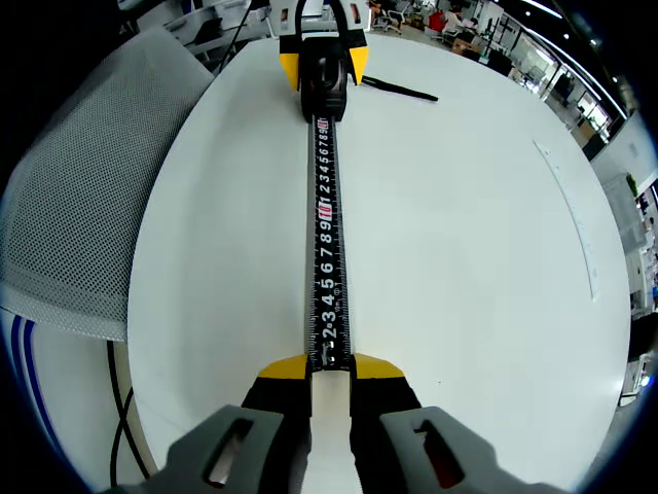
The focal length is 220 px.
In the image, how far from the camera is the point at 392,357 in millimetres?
124

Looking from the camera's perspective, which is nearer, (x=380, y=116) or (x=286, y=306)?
(x=286, y=306)

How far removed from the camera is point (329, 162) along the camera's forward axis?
0.163m

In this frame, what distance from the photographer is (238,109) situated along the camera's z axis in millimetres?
203

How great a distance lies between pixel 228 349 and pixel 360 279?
0.329ft

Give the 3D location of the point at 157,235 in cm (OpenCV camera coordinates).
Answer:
(-15.6, -1.8, 14.8)

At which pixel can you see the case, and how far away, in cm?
(324, 72), 13.9 cm

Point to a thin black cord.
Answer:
[235, 41]

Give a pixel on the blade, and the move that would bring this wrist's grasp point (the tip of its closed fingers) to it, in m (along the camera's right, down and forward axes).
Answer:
(326, 237), offset (-0.008, -0.073, 0.016)

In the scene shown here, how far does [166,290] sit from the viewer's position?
0.133m

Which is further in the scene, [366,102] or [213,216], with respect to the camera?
[366,102]

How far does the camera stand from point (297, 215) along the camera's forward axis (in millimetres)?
155

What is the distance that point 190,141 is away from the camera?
18.6cm

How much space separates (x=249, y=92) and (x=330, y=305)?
0.289 meters

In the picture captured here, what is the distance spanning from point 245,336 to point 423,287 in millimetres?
123

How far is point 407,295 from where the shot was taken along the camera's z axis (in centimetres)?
13.7

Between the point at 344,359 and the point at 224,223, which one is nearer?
the point at 344,359

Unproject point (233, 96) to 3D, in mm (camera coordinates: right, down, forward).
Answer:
(-135, -217, 216)

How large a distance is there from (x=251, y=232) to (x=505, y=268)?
211mm

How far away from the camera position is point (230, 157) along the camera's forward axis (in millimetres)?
174
